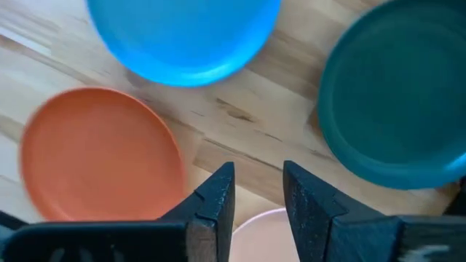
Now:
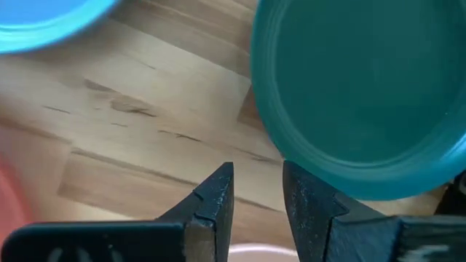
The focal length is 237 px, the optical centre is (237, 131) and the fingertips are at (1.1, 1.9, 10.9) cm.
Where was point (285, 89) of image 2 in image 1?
[337, 109]
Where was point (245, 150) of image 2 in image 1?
[306, 146]
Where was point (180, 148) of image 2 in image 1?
[265, 141]
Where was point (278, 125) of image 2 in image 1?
[329, 132]
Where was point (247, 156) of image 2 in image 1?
[307, 151]
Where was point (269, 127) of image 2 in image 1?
[325, 133]
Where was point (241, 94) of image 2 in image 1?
[308, 110]
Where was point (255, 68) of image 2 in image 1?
[320, 95]
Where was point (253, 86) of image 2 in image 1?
[316, 106]
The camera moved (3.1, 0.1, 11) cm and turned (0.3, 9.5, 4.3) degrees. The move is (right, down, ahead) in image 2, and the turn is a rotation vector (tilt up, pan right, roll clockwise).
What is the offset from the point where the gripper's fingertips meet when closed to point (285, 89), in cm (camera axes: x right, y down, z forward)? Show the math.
Match in image 1: (337, 109)
Lens distortion: small
Without the rotation = (337, 109) rotated by (-0.3, -9.5, -4.3) degrees = (292, 106)
Disparity in y = 106 − 89 = 17 px
Pixels from centre = 106 − 131 = -25 px
Depth = (focal length × move down − pixels from centre × move ahead) / disparity = (237 × 0.1 − (-25) × 11) / 17 = (23.7 − (-275)) / 17 = 298.7 / 17 = 17.6 cm
Right of the camera = (x − centre x) × depth / focal length = (285 − 237) × 17.6 / 237 = 3.6 cm
Down from the camera = (y − centre y) × depth / focal length = (89 − 131) × 17.6 / 237 = -3.1 cm
From the fingertips = (right, down, depth) − fingertips = (3.6, -3.1, 17.6) − (1.1, 1.9, 10.9) = (2.5, -5.0, 6.7) cm
Between the fingers? no
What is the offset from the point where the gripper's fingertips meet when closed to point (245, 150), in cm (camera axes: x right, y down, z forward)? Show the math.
Match in image 1: (306, 146)
Lens distortion: small, but the shift is too small to rely on once the turn is undone
Estimated depth ≈ 18.3 cm
Right of the camera = (x − centre x) × depth / focal length = (245 − 237) × 18.3 / 237 = 0.6 cm
Down from the camera = (y − centre y) × depth / focal length = (150 − 131) × 18.3 / 237 = 1.5 cm
From the fingertips = (right, down, depth) − fingertips = (0.6, 1.5, 18.3) − (1.1, 1.9, 10.9) = (-0.5, -0.4, 7.4) cm
Between the fingers? no
